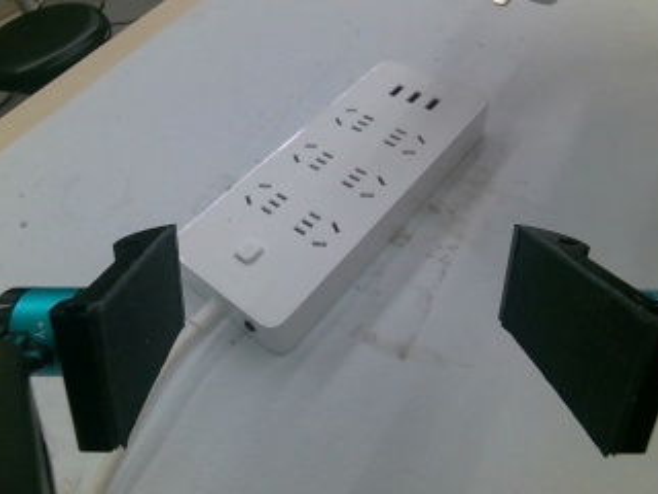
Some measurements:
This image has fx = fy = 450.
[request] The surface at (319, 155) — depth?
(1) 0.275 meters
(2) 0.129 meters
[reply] (1)
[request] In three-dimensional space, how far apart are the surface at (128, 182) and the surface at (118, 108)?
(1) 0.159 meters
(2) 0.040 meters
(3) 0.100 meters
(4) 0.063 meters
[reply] (3)
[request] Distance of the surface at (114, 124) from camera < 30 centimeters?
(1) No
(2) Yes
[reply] (1)
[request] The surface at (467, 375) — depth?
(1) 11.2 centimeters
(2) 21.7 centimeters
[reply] (2)
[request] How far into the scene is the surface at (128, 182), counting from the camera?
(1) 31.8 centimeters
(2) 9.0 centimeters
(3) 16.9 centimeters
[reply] (1)
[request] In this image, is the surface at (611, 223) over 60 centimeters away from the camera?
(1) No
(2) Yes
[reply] (1)
